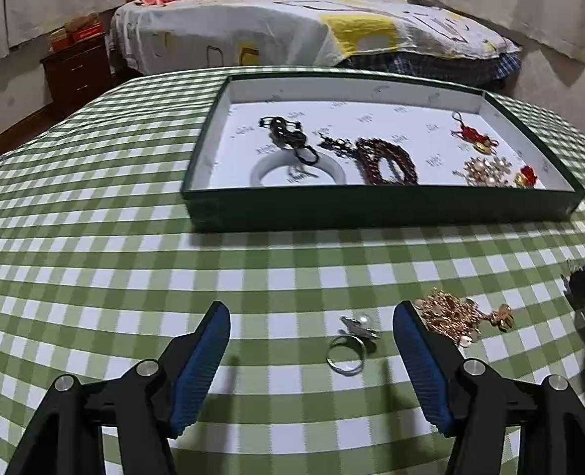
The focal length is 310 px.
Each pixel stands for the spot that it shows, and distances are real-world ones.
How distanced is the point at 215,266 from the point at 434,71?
89.8 cm

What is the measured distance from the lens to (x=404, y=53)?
0.595 m

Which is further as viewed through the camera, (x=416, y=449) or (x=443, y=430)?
(x=416, y=449)

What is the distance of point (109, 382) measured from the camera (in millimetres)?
70

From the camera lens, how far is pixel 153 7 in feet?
3.802

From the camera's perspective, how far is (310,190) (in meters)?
0.169

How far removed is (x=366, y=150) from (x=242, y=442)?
229mm

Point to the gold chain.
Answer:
[455,313]

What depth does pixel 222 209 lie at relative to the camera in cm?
17.7

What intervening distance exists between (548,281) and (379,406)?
0.155m

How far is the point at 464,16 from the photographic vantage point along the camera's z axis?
117.8 cm

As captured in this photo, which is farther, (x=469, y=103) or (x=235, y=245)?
(x=469, y=103)

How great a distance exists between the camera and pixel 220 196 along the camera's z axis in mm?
169

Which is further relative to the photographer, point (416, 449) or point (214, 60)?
point (214, 60)

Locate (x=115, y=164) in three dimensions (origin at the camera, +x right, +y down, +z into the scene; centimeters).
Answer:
(-16.9, -6.8, 25.0)

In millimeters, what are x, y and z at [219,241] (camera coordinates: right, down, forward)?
(-46, 3, 188)

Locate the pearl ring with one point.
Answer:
(351,341)

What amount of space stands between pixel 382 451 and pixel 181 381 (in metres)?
0.094

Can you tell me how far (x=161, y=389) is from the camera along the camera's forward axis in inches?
2.80
